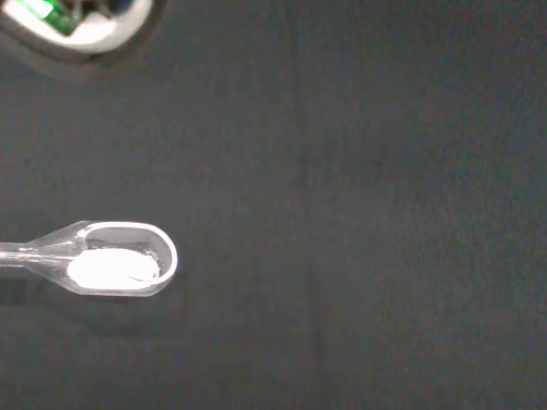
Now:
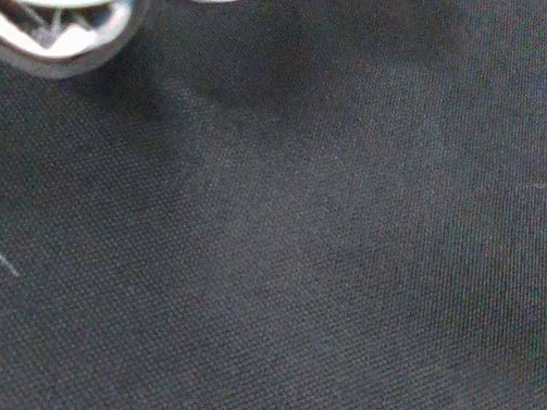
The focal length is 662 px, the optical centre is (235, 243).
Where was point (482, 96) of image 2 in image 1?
[274, 294]
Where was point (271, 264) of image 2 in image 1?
[204, 395]
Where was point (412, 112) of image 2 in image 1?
[247, 312]
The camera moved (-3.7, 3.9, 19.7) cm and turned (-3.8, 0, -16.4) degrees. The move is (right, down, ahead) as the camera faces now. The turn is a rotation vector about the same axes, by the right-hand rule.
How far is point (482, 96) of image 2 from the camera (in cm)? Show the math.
Match in image 1: (274, 294)
Lens distortion: small
Without the rotation = (274, 294) rotated by (3.8, 0, 16.4) degrees = (264, 259)
Disparity in x = 264 − 482 = -218 px
Pixels from centre = 264 − 235 = 29 px
Depth = (focal length × move right − pixels from centre × move ahead) / disparity = (662 × (-3.7) − 29 × 19.7) / (-218) = (-2449.4 − 571.3) / (-218) = -3020.7 / (-218) = 13.9 cm
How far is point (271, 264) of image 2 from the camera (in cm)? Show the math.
Match in image 1: (204, 395)
Lens distortion: small
Without the rotation = (204, 395) rotated by (3.8, 0, 16.4) degrees = (169, 335)
Disparity in x = 169 − 271 = -102 px
Pixels from centre = 169 − 235 = -66 px
Depth = (focal length × move right − pixels from centre × move ahead) / disparity = (662 × (-3.7) − (-66) × 19.7) / (-102) = (-2449.4 − (-1300.2)) / (-102) = -1149.2 / (-102) = 11.3 cm
